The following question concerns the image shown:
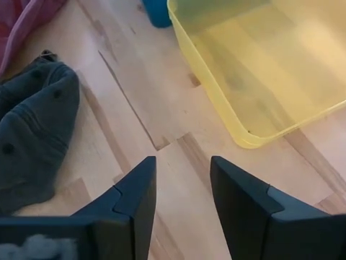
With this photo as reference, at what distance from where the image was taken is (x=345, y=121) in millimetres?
254

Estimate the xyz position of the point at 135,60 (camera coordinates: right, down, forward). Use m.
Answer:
(-0.050, -0.091, 0.307)

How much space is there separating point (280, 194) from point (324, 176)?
207 millimetres

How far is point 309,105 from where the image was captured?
264mm

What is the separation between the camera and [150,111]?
0.920 feet

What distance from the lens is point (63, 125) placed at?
25.7cm

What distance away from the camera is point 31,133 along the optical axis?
0.23 m

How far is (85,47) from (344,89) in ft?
1.07

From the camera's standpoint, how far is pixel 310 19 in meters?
0.30

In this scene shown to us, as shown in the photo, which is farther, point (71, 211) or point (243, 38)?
point (243, 38)

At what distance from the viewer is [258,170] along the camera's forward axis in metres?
0.25

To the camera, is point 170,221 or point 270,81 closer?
point 170,221

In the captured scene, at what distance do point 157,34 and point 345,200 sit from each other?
28.7 centimetres

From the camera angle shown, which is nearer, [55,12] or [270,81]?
[270,81]

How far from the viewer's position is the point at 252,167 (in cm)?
24.8

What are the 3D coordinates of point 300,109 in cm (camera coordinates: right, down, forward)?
(14.1, -2.3, 26.3)

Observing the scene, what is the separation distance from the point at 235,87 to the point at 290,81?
0.207ft
